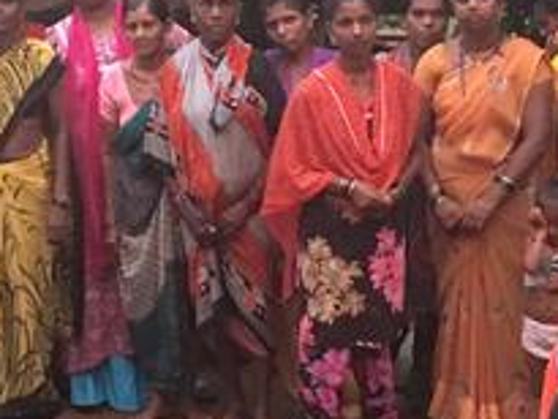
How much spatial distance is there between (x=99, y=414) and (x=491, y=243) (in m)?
1.73

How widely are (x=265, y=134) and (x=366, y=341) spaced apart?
2.76ft

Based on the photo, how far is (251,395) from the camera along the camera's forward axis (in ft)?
21.7

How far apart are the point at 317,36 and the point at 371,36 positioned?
9.86 feet

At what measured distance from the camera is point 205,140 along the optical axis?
5.97 metres

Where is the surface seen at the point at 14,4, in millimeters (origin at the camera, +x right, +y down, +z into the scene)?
(-957, -743, 6030)

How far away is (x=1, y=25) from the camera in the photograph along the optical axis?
6035 mm

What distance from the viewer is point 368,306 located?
5842mm

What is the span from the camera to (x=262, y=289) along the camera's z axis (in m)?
6.13

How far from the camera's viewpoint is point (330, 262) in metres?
5.83

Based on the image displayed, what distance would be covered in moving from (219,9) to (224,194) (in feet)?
2.20

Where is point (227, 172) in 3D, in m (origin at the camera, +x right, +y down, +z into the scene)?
(-0.19, -0.13, 6.02)

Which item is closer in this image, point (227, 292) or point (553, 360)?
point (553, 360)

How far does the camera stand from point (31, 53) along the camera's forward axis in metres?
6.04

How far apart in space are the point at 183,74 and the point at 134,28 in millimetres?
261

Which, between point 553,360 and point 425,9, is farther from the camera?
point 425,9

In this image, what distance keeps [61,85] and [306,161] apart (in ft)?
3.31

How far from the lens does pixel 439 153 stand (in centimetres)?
589

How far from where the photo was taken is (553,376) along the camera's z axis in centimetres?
203

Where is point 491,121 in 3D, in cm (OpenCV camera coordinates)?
(74, -31, 576)
